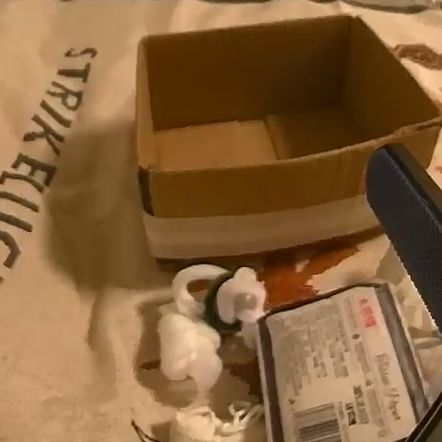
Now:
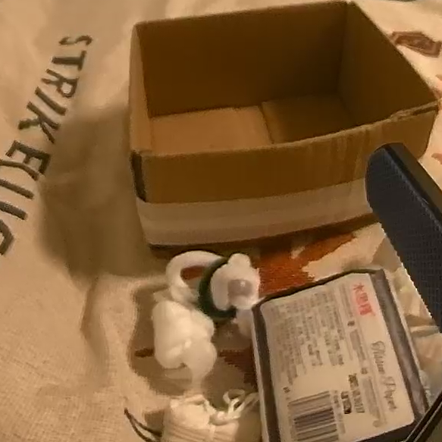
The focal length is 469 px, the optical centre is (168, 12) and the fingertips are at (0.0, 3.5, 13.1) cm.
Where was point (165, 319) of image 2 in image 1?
[171, 332]
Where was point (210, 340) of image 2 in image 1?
[215, 353]
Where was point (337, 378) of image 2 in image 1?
[342, 389]
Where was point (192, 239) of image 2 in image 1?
[198, 252]
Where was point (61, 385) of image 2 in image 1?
[66, 396]
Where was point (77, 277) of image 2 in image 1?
[83, 289]
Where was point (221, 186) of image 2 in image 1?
[228, 201]
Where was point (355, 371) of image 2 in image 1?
[360, 382]
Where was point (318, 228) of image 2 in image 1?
[322, 242]
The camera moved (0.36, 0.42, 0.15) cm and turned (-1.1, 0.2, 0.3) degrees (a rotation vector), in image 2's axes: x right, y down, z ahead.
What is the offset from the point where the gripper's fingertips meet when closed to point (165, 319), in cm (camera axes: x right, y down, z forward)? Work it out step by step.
Match in image 1: (171, 332)
Lens distortion: too large to triangulate
Estimated depth ≈ 23.6 cm
Right of the camera ≈ -0.2 cm
Down from the camera ≈ 18.3 cm
Offset = (right, down, depth) − fingertips = (-0.2, 18.3, 23.6) − (0.0, 3.5, 13.1) = (-0.2, 14.8, 10.5) cm
Is that point where the fingertips would close? no
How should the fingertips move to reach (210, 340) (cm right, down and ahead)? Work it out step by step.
Match in image 1: (215, 353)
Lens distortion: too large to triangulate
Estimated depth ≈ 23.1 cm
Right of the camera ≈ 2.5 cm
Down from the camera ≈ 19.8 cm
Offset = (right, down, depth) − fingertips = (2.5, 19.8, 23.1) − (0.0, 3.5, 13.1) = (2.5, 16.3, 10.0) cm
Is that point where the fingertips would close? no
